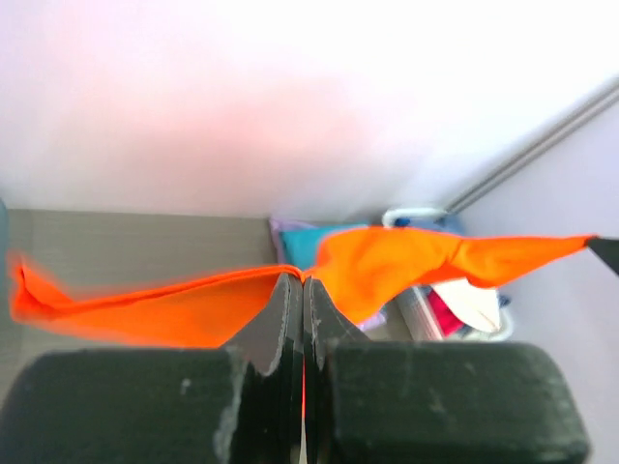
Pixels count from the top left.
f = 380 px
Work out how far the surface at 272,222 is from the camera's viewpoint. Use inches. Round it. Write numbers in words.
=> Thirty-two inches.
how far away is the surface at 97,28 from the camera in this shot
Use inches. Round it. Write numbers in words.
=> Sixteen inches.
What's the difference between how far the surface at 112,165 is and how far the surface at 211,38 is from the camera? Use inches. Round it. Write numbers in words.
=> Five inches.
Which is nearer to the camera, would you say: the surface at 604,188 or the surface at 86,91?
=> The surface at 86,91.
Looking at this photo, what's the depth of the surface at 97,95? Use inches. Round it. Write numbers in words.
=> Eighteen inches.
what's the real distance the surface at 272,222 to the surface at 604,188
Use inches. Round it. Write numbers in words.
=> Twenty-six inches.
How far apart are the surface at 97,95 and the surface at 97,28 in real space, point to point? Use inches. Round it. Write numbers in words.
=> Four inches.
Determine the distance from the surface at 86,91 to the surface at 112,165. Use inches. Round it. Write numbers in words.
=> Six inches.
